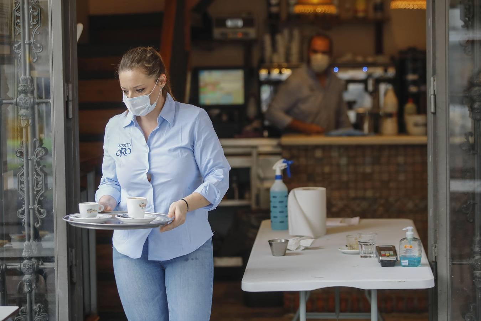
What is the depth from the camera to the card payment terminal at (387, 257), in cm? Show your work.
Edges: (376, 255), (397, 255)
Physical span parallel to the image plane ~ 8.7 cm
Apparent span = 397 - 376 = 21 px
Focal length ~ 1130 px
Depth = focal length * physical span / apparent span = 1130 * 8.7 / 21 = 468.1 cm
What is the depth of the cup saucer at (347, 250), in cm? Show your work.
Edges: (338, 248), (359, 253)
Physical span parallel to the image plane ~ 9.7 cm
Apparent span = sqrt((359 - 338)**2 + (253 - 248)**2) = 22 px
Depth = focal length * physical span / apparent span = 1130 * 9.7 / 22 = 498.2 cm
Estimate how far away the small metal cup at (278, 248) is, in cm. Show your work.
Edges: (267, 241), (288, 241)
Physical span parallel to the image plane ~ 9.4 cm
Apparent span = 288 - 267 = 21 px
Depth = focal length * physical span / apparent span = 1130 * 9.4 / 21 = 505.8 cm
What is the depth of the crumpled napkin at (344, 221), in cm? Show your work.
Edges: (326, 222), (359, 220)
Physical span parallel to the image plane ~ 19.8 cm
Apparent span = sqrt((359 - 326)**2 + (222 - 220)**2) = 33 px
Depth = focal length * physical span / apparent span = 1130 * 19.8 / 33 = 678.0 cm
